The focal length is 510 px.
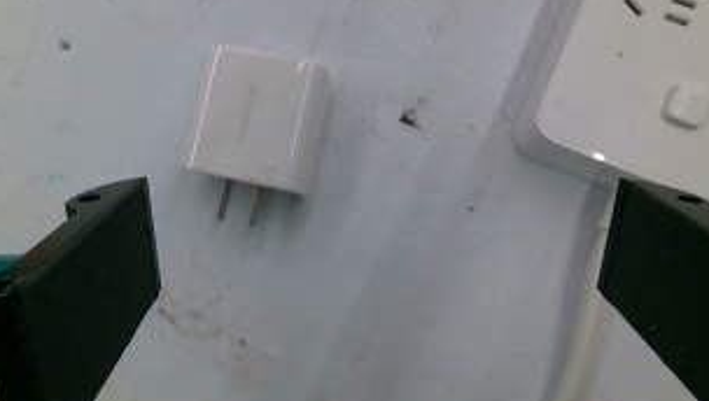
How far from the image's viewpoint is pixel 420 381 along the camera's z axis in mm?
196

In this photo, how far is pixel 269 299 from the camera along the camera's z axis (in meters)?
0.20

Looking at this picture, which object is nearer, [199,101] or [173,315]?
[199,101]

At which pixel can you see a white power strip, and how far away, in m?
[703, 54], 0.169 m

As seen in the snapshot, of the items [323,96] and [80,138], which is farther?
[80,138]

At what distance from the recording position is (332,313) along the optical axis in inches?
7.90

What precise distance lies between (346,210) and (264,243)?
0.04 metres

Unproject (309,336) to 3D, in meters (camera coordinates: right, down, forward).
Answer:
(-0.018, 0.054, 0.201)

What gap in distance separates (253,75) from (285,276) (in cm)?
7.9

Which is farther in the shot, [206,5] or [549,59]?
[206,5]

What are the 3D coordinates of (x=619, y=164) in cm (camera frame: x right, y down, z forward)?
(8.6, -1.2, 16.8)

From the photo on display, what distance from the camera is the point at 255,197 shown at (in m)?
0.21

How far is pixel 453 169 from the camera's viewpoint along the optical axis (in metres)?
0.20

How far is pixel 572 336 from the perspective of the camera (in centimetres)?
18.9

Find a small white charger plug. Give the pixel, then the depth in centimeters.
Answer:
(257, 122), 18.2 centimeters

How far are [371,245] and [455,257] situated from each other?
3.3 cm

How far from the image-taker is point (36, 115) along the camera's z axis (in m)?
0.22

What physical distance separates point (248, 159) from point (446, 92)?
0.08 meters

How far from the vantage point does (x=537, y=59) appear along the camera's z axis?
0.20 m
